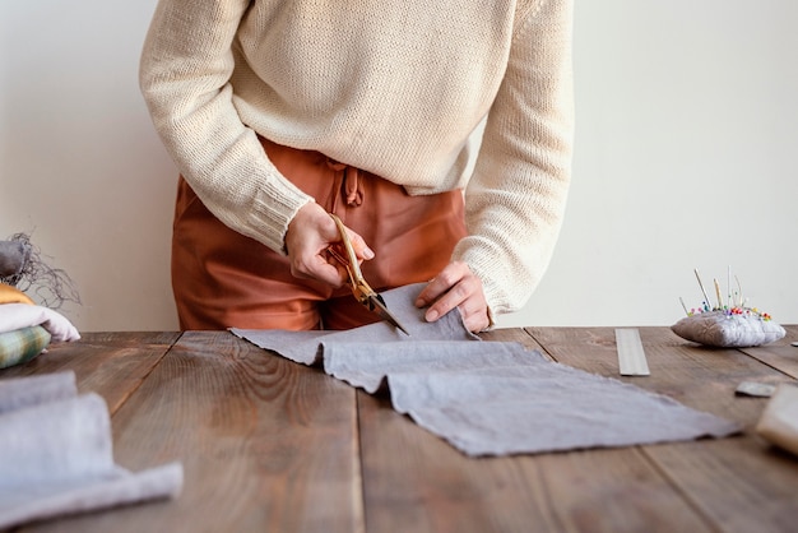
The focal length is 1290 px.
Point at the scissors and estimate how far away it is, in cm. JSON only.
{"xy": [360, 279], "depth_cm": 160.6}
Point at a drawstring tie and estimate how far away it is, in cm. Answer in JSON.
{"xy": [348, 182], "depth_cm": 185.0}
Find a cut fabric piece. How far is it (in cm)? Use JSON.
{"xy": [490, 389], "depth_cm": 132.0}
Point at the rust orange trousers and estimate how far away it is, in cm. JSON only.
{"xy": [267, 277], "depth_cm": 187.3}
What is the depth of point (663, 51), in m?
2.258
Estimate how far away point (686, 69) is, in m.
2.262
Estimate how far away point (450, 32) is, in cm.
179.1
